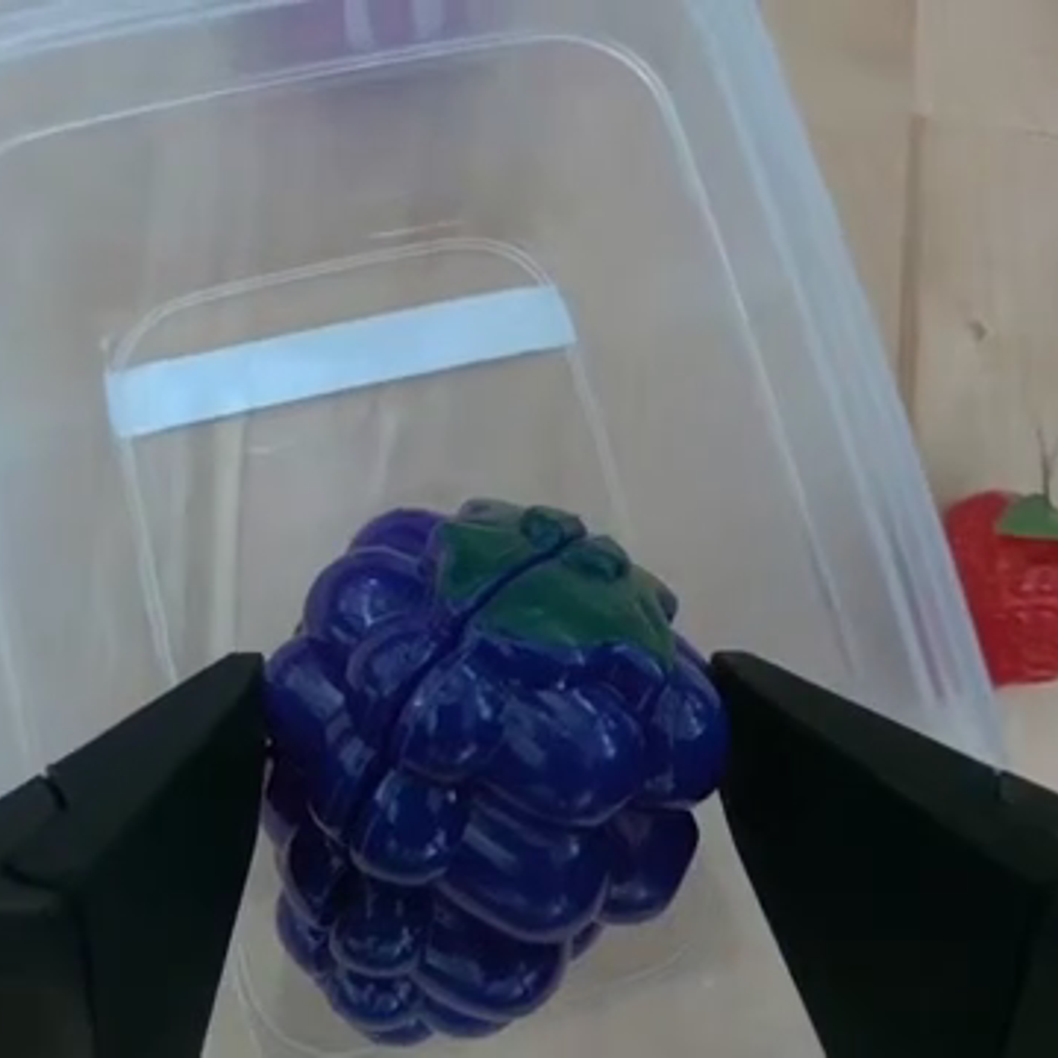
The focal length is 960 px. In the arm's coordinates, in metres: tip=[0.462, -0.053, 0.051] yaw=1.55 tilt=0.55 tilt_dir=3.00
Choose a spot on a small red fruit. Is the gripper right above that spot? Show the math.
Small red fruit: pixel (1053, 598)
Going straight down, the gripper lands at: (498, 702)
Error right in the image ≈ 0.088 m
Error up in the image ≈ 0.016 m
Image right, in the arm's axes = (cos(yaw), sin(yaw)) = (cos(1.55), sin(1.55)) = (0.021, 1.000)
Image up, in the arm's axes = (-sin(yaw), cos(yaw)) = (-1.000, 0.021)
Move = error right * image right + error up * image up = 0.088 * (0.021, 1.000) + 0.016 * (-1.000, 0.021) = (-0.014, 0.088) m
Goal = tip + move = (0.462, -0.053) + (-0.014, 0.088) = (0.448, 0.035) m
Length of the move = sqrt((-0.014)^2 + 0.088^2) = 0.089 m
Lined up (within 0.02 m)? 0.089 >= 0.02, so no
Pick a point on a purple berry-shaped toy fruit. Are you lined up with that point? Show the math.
Purple berry-shaped toy fruit: pixel (498, 721)
Going straight down, the gripper lands at: (498, 702)
Error right in the image ≈ -0.004 m
Error up in the image ≈ -0.002 m
Image right, in the arm's axes = (cos(yaw), sin(yaw)) = (cos(1.55), sin(1.55)) = (0.021, 1.000)
Image up, in the arm's axes = (-sin(yaw), cos(yaw)) = (-1.000, 0.021)
Move = error right * image right + error up * image up = -0.004 * (0.021, 1.000) + (-0.002) * (-1.000, 0.021) = (0.002, -0.004) m
Goal = tip + move = (0.462, -0.053) + (0.002, -0.004) = (0.464, -0.057) m
Length of the move = sqrt(0.002^2 + (-0.004)^2) = 0.004 m
Lined up (within 0.02 m)? 0.004 < 0.02, so yes
